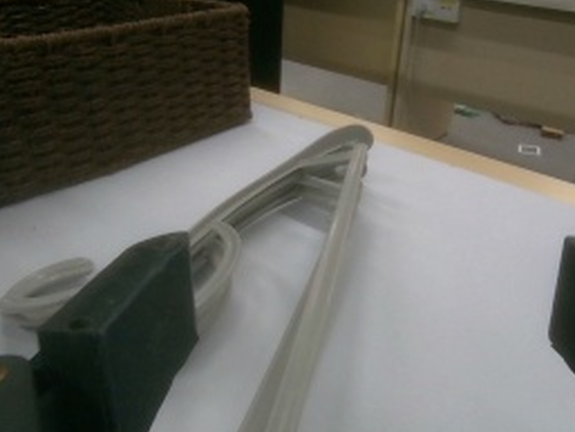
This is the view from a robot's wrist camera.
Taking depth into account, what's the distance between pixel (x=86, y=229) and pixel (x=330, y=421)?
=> Around 9.4 inches, point to point.
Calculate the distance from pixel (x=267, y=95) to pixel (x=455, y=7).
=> My estimate is 47.8 inches.
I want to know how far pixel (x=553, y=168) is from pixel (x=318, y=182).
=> It comes to 78.8 inches.
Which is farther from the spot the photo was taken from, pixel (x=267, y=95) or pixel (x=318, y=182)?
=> My answer is pixel (x=267, y=95).
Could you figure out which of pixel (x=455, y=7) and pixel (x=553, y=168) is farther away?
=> The more distant is pixel (x=553, y=168).
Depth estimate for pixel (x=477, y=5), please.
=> Looks like 61.3 inches.
